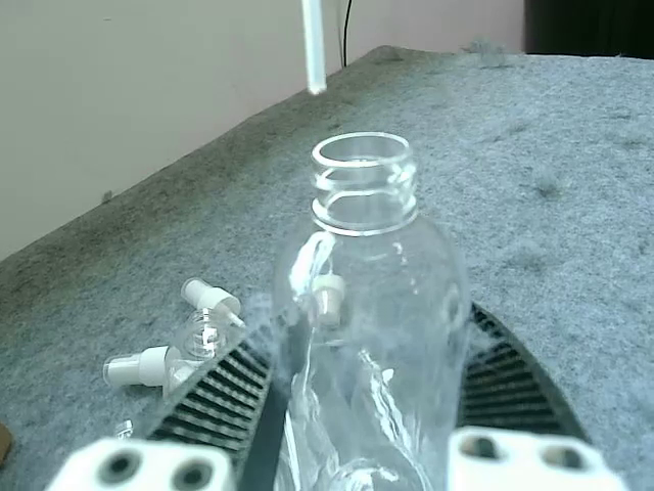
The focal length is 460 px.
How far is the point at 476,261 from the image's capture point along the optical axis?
307mm

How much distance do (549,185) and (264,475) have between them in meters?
0.337

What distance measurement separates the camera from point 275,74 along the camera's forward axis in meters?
0.598

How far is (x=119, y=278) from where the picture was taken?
0.378 metres

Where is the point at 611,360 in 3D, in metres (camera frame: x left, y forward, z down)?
(-0.141, 0.229, 0.058)

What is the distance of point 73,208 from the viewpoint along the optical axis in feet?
1.482

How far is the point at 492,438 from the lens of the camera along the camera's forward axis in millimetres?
77

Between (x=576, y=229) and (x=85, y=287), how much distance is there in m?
0.373

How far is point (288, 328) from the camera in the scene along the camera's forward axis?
0.123 metres

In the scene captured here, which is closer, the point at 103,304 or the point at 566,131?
the point at 103,304

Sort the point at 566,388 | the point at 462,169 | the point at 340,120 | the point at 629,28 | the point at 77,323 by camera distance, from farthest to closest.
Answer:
the point at 629,28, the point at 340,120, the point at 462,169, the point at 77,323, the point at 566,388

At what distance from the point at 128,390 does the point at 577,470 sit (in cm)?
26.2

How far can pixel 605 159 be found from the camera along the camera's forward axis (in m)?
0.374

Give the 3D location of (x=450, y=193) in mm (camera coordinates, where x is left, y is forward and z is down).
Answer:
(-102, 381, -41)

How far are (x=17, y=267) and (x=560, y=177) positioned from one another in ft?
1.564

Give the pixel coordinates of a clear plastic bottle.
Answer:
(367, 307)

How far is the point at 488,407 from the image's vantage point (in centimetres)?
9.4

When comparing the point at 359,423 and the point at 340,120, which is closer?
the point at 359,423
